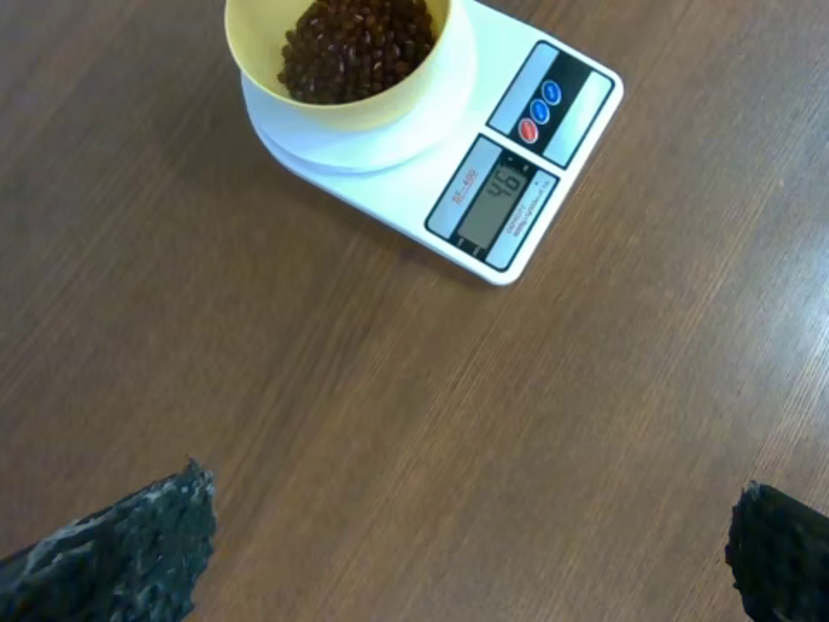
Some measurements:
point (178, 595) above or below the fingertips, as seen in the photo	below
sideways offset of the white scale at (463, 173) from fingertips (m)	left: 0.010
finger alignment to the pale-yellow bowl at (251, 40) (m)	left: 0.124; up: 0.071
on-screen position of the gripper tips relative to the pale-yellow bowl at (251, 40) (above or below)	below
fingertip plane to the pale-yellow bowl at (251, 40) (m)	0.264
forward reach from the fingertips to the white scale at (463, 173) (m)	0.263
